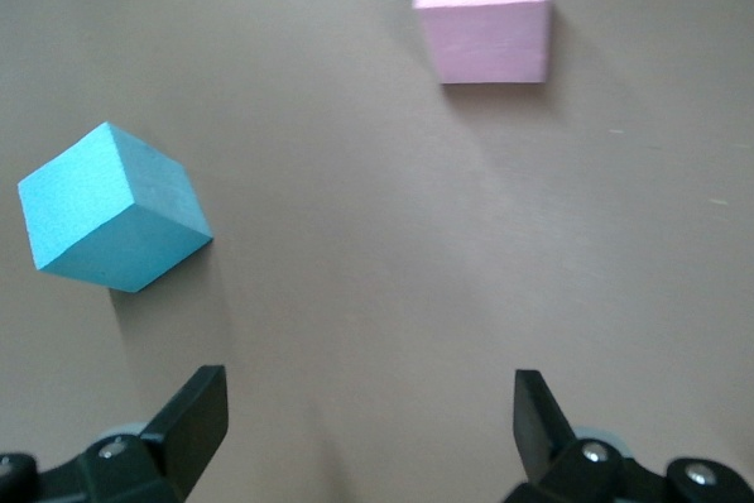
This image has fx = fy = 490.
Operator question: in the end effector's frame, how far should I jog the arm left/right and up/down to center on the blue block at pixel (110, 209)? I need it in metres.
left: 0.136 m, then up: 0.047 m
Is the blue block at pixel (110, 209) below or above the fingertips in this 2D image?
above
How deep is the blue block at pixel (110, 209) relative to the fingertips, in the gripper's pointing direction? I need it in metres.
0.084 m
